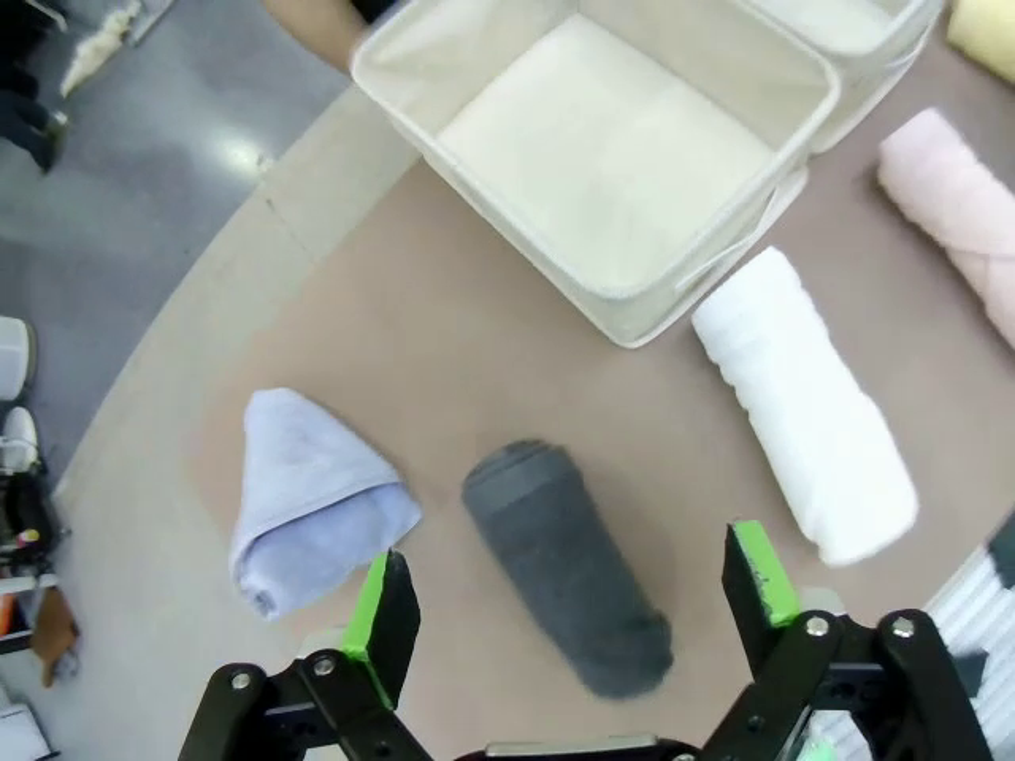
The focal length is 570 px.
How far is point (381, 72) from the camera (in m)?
0.39
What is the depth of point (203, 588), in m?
1.60
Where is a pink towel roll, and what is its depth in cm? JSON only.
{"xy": [931, 175], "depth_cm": 31.3}
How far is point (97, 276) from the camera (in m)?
1.93
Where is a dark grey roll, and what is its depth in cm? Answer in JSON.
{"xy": [530, 506], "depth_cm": 38.2}
